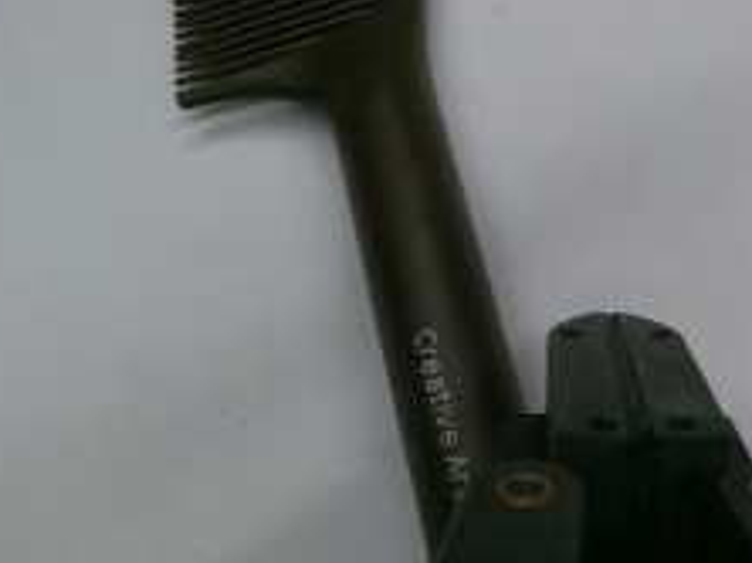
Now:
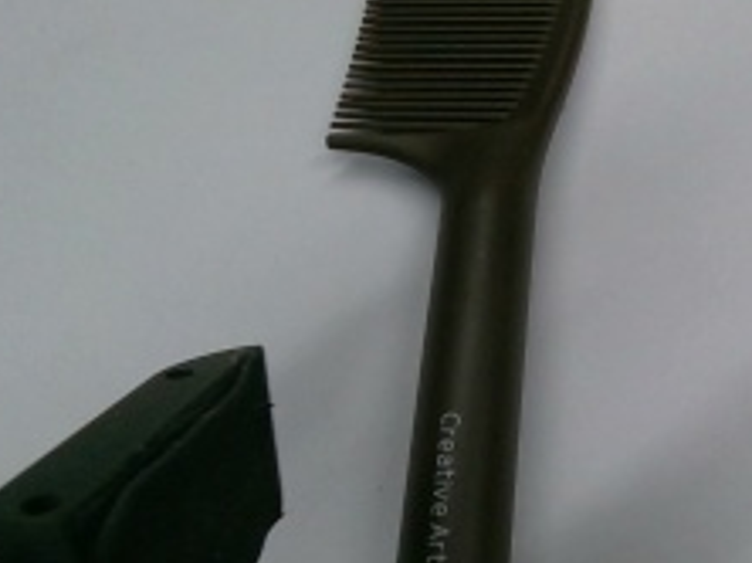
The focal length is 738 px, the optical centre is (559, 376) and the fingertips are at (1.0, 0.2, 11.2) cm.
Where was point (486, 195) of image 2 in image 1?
[380, 90]
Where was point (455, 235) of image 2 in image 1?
[359, 146]
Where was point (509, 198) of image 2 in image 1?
[406, 88]
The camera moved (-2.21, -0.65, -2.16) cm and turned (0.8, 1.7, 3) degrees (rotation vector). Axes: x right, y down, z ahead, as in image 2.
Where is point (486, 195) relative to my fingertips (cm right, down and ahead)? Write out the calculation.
Match in image 1: (380, 90)
Lens distortion: small
Without the rotation = (380, 90) rotated by (-0.8, -1.7, -3) degrees = (343, 110)
Disparity in x = 343 - 486 = -143 px
Pixels from centre = 343 - 559 = -216 px
Depth = (focal length * move right - pixels from centre * move ahead) / disparity = (738 * (-2.21) - (-216) * (-2.16)) / (-143) = (-1630.98 - 466.56) / (-143) = -2097.54 / (-143) = 14.7 cm
Right of the camera = (x - centre x) * depth / focal length = (486 - 559) * 14.7 / 738 = -1.5 cm
Down from the camera = (y - centre y) * depth / focal length = (195 - 376) * 14.7 / 738 = -3.6 cm
Offset = (right, down, depth) - fingertips = (-1.5, -3.6, 14.7) - (1.0, 0.2, 11.2) = (-2.5, -3.8, 3.5) cm
Would the fingertips close on that exact spot? no
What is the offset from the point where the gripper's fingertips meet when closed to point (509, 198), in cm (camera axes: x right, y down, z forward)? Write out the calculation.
Match in image 1: (406, 88)
Lens distortion: small
Without the rotation = (406, 88) rotated by (-0.8, -1.7, -3) degrees = (369, 107)
Disparity in x = 369 - 509 = -140 px
Pixels from centre = 369 - 559 = -190 px
Depth = (focal length * move right - pixels from centre * move ahead) / disparity = (738 * (-2.21) - (-190) * (-2.16)) / (-140) = (-1630.98 - 410.4) / (-140) = -2041.38 / (-140) = 14.6 cm
Right of the camera = (x - centre x) * depth / focal length = (509 - 559) * 14.6 / 738 = -1.0 cm
Down from the camera = (y - centre y) * depth / focal length = (198 - 376) * 14.6 / 738 = -3.5 cm
Offset = (right, down, depth) - fingertips = (-1.0, -3.5, 14.6) - (1.0, 0.2, 11.2) = (-2.0, -3.7, 3.4) cm
Would the fingertips close on that exact spot? no
